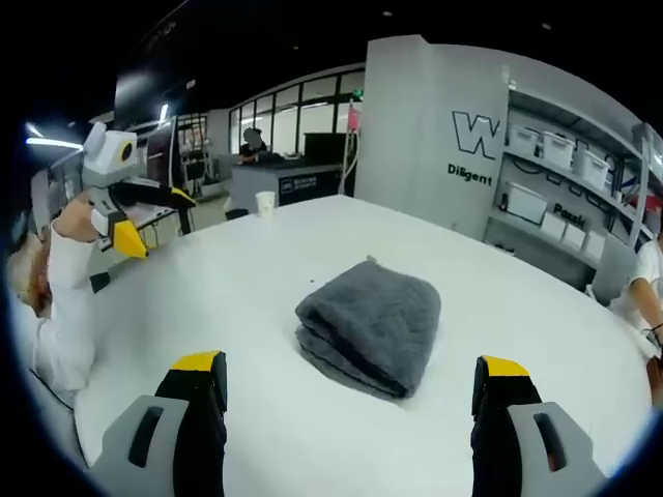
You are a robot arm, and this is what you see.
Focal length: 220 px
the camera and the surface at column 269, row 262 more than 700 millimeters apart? No
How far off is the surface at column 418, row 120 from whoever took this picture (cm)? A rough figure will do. Around 205 centimeters
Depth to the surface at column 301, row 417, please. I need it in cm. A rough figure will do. Around 20 centimeters
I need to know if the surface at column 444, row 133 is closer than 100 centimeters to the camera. No
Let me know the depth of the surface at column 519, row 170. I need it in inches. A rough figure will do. Around 62 inches
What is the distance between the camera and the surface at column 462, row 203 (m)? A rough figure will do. Around 2.14 meters
